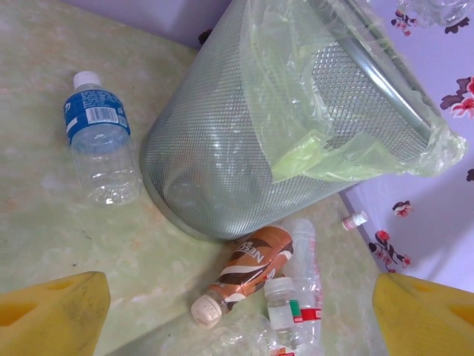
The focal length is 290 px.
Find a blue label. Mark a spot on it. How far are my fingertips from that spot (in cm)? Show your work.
Where the fingertips would meet: pixel (240, 268), depth: about 9.5 cm
Blue label: pixel (94, 107), depth: about 30.3 cm
Forward = object depth - fingertip depth = 30.3 - 9.5 = 20.8 cm
Right of the fingertips: about -15.1 cm
Down from the fingertips: about -10.4 cm
Straight-line distance = sqrt(forward^2 + right^2 + down^2) = sqrt(20.8^2 + (-15.1)^2 + (-10.4)^2) = 27.7 cm
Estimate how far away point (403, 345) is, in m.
0.078
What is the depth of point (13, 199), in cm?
26.7
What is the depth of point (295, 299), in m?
0.389
